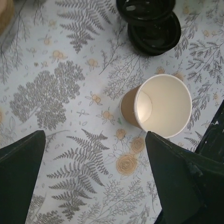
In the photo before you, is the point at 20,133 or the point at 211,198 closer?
the point at 211,198

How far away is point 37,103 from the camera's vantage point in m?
0.287

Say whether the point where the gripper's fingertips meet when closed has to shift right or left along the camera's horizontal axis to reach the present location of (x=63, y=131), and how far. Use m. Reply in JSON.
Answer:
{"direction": "left", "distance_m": 0.067}

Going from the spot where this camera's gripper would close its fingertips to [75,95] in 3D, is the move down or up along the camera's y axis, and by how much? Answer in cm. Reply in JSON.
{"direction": "up", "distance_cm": 4.7}

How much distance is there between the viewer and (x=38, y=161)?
5.12 inches

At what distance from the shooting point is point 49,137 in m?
0.294

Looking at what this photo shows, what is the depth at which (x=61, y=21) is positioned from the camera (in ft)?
0.977

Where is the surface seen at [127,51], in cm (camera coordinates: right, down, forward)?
(2.9, -11.0, 33.5)

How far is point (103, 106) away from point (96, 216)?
0.642 ft

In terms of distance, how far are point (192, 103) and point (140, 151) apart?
145mm

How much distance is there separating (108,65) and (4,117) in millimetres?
192

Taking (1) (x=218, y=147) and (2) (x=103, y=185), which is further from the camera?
(1) (x=218, y=147)

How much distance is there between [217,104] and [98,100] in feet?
0.837

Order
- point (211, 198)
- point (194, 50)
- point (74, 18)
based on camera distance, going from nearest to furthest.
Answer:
1. point (211, 198)
2. point (74, 18)
3. point (194, 50)

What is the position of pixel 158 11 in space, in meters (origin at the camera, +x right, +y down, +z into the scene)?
(0.076, -0.163, 0.304)

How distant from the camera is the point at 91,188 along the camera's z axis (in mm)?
316

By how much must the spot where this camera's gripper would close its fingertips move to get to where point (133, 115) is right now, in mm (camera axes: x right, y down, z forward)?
(42, -15, 99)

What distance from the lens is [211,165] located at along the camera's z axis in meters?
0.084

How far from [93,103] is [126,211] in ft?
0.678

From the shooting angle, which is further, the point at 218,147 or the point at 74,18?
the point at 218,147

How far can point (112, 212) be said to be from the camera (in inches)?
12.94

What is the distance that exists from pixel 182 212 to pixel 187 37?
363 millimetres

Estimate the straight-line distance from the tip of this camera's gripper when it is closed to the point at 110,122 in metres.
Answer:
0.177

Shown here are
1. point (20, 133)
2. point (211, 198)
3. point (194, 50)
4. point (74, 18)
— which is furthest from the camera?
point (194, 50)

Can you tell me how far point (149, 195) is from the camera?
351 mm

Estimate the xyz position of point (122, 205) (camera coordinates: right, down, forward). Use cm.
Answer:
(1.9, 17.1, 33.5)

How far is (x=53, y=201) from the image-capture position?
0.296 metres
